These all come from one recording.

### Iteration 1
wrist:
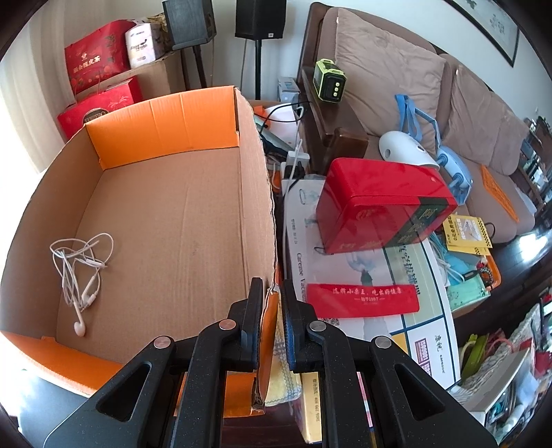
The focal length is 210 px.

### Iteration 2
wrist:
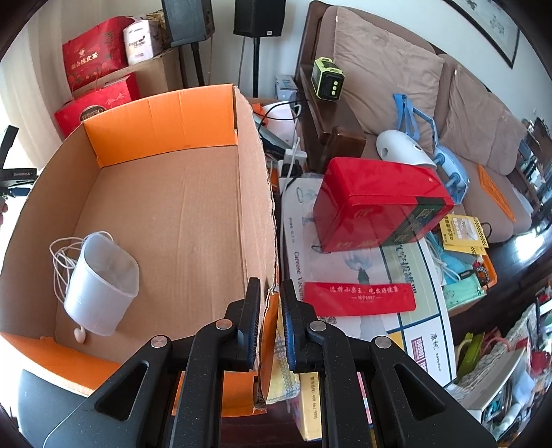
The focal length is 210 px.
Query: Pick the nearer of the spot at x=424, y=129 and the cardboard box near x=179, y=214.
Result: the cardboard box near x=179, y=214
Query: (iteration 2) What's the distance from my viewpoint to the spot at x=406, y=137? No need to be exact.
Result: 54 centimetres
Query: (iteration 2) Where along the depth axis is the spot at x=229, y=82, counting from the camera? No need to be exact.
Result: 82 centimetres
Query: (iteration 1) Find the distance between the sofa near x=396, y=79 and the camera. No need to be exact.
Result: 55 centimetres
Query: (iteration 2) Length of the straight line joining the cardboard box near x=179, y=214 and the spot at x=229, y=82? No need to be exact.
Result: 92 centimetres
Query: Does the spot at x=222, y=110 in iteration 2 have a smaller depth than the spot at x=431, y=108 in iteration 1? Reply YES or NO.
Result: YES
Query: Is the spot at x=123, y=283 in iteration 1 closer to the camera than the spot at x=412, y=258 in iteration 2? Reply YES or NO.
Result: YES
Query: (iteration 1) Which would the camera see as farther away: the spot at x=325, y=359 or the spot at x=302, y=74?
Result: the spot at x=302, y=74
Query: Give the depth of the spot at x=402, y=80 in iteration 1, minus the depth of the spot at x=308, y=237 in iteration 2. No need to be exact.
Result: 24 centimetres
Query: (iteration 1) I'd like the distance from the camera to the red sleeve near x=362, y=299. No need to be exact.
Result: 25 centimetres
